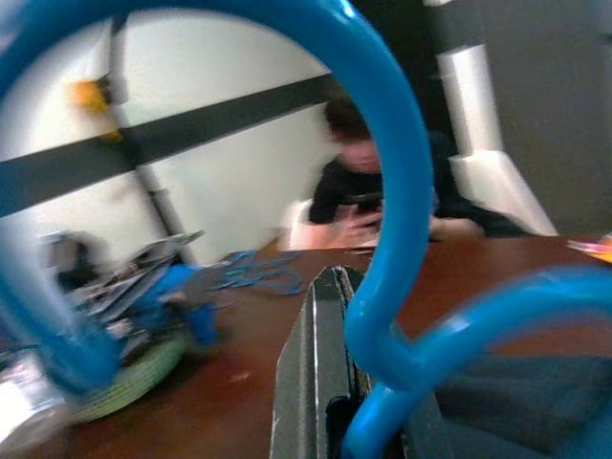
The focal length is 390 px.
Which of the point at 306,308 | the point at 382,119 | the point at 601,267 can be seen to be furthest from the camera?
the point at 601,267

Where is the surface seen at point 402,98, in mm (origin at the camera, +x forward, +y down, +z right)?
(57, -19, 14)

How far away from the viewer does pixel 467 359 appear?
6.6 centimetres

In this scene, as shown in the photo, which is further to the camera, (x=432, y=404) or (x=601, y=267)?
(x=601, y=267)

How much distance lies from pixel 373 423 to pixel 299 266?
2.634 feet

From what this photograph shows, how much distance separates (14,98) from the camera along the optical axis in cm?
7.2

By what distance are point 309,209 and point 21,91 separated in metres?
0.97

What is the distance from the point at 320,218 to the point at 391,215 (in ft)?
3.15

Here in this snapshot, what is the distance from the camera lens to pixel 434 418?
6.4cm

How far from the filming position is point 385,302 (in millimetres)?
61

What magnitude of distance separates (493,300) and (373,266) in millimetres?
24

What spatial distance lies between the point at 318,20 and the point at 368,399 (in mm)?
59

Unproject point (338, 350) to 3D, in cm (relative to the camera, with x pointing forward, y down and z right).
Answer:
(7.3, 2.4, 0.6)

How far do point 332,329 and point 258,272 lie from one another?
85.4cm

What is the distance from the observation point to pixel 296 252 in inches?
36.52

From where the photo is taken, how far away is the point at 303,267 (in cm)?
84.7

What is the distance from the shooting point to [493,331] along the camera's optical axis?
0.217ft

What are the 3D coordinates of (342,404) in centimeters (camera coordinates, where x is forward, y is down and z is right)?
(6.5, 3.1, 0.6)

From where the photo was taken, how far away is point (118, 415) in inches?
22.65

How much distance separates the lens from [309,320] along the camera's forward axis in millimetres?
83

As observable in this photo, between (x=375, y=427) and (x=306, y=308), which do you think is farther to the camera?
(x=306, y=308)

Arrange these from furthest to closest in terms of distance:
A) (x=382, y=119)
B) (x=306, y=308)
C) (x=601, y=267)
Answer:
(x=601, y=267) → (x=306, y=308) → (x=382, y=119)
